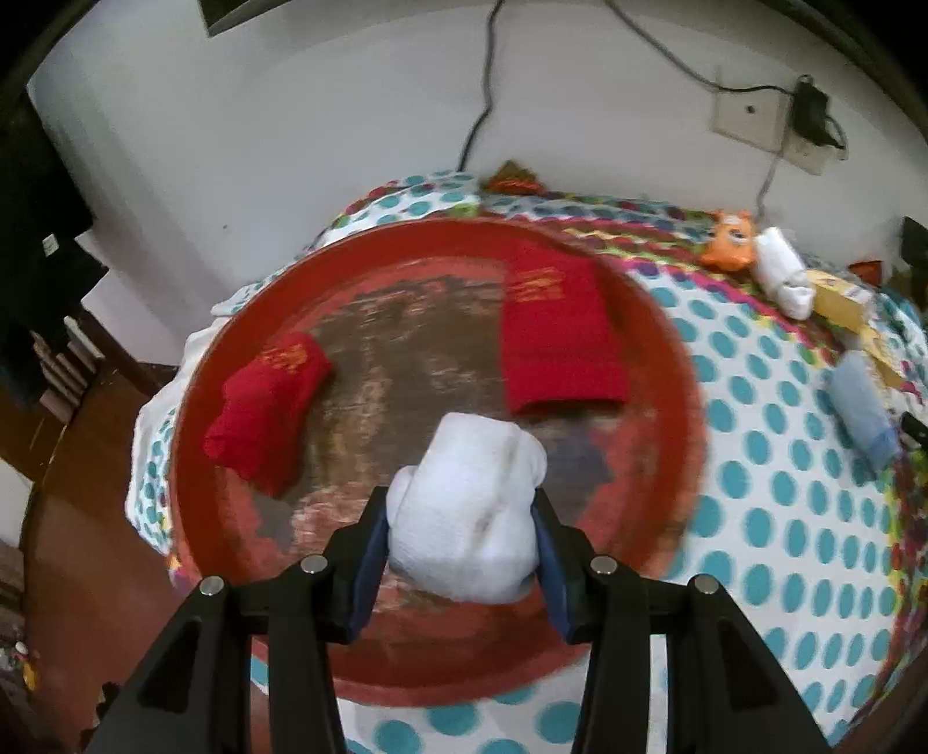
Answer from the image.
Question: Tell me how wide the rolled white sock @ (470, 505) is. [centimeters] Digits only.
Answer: 4.1

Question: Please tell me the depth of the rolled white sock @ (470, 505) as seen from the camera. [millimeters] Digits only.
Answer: 91

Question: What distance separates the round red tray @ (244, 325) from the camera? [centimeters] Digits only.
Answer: 24.2

